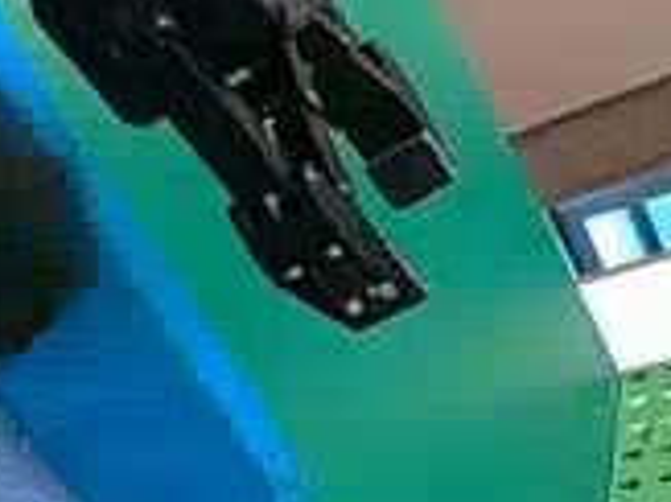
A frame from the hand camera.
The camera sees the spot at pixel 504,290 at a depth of 91.5 centimetres.
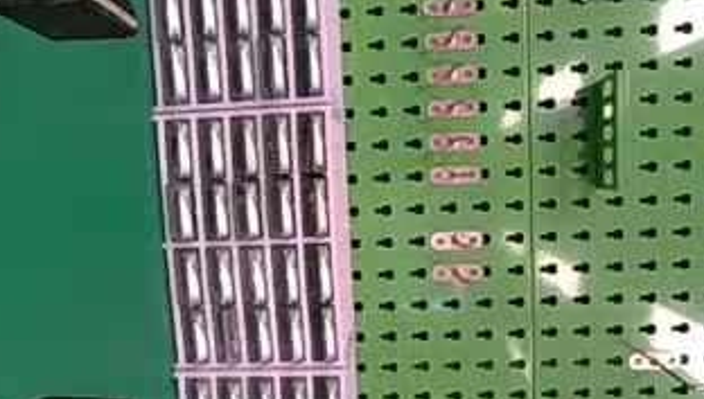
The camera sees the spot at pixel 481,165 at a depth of 73.1 centimetres.
